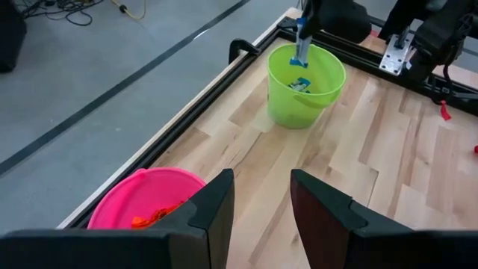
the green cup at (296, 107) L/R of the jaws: right
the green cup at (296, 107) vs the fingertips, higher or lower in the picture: higher
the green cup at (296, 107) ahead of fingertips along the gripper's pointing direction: 328 mm
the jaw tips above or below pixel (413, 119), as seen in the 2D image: below
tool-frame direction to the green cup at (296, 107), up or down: down
